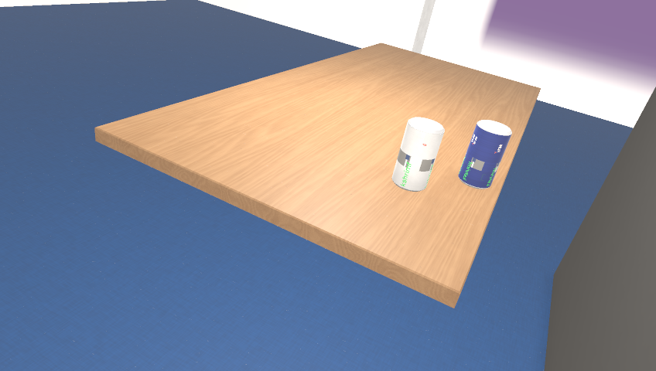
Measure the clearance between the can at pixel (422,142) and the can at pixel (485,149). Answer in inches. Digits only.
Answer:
3.4
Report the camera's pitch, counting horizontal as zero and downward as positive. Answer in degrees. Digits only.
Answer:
29
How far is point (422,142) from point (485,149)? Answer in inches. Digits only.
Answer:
5.8
